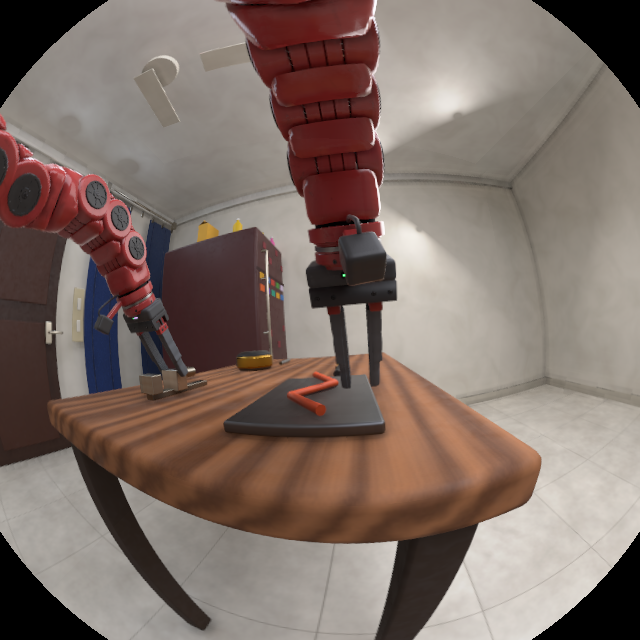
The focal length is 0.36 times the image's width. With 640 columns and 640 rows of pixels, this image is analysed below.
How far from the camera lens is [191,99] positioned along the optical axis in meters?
1.011

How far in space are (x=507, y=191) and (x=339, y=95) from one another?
11.963 feet

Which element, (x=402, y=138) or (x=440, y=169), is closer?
(x=402, y=138)

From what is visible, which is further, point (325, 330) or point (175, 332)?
point (325, 330)

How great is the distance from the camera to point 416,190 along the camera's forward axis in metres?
2.309

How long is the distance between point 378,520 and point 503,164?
3453 mm

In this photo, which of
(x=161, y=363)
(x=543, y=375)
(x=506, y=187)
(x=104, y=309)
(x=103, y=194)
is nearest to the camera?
(x=103, y=194)

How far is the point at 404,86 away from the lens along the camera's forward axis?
107.0cm

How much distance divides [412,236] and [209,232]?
7.006 feet

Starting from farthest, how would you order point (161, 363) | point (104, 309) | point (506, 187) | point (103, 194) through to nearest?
point (506, 187)
point (104, 309)
point (161, 363)
point (103, 194)

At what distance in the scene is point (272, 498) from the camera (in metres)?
0.109

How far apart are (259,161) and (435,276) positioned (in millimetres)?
2249

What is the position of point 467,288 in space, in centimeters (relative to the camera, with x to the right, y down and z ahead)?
(161.3, -34.4, 215.9)

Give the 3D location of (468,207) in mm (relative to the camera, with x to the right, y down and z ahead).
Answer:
(1821, -1380, 2193)

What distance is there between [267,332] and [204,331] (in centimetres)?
57.7

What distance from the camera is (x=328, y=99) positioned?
10.7 centimetres

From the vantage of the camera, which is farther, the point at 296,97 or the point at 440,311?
the point at 440,311

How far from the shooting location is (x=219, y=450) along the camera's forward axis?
0.164 m

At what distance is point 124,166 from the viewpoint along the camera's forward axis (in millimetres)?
1420

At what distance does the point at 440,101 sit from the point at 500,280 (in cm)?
200.7

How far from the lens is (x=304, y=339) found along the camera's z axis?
2404mm

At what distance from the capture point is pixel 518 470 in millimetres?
85

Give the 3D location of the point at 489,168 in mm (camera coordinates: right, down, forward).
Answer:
(2130, -1904, 1902)
